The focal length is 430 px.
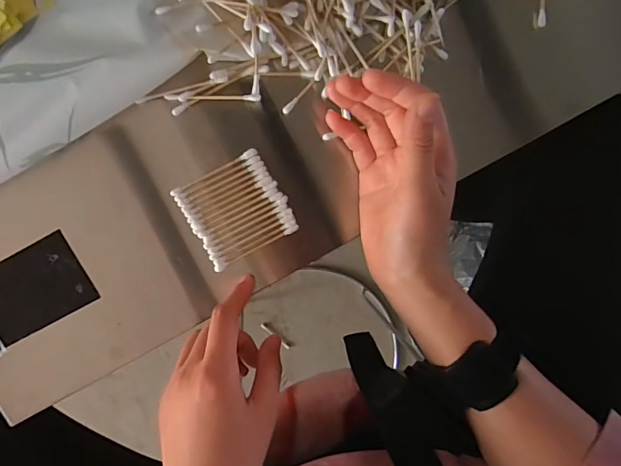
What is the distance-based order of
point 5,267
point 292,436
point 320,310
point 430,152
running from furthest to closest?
point 320,310 > point 292,436 > point 5,267 > point 430,152

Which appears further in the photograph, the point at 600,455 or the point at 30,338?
the point at 30,338

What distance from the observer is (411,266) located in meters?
0.270

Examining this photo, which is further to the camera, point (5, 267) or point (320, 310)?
point (320, 310)

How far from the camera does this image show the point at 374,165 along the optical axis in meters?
0.313

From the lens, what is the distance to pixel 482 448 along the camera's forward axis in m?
0.309

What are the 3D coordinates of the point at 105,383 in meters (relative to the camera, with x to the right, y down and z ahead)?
(-0.249, 0.182, 0.510)

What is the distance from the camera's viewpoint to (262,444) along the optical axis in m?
0.276

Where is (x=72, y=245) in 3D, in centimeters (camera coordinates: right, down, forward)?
(-18.3, 1.0, 32.1)

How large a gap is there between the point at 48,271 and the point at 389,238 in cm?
25.6

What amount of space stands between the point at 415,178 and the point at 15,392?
0.337 meters

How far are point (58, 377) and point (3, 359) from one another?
0.046 metres

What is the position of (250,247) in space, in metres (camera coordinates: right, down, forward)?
(-0.047, 0.011, 0.335)

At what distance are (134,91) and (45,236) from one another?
130mm

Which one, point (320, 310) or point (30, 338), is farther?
point (320, 310)

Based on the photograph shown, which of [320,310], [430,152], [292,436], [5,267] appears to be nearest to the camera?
[430,152]

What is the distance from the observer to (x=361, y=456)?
0.336 meters

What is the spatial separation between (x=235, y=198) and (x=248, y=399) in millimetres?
145

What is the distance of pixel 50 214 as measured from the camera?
316 millimetres

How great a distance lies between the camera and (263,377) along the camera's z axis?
29.6 centimetres

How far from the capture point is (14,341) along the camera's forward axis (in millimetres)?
322

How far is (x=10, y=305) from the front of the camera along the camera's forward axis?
1.053 ft

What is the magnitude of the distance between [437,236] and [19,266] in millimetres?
306
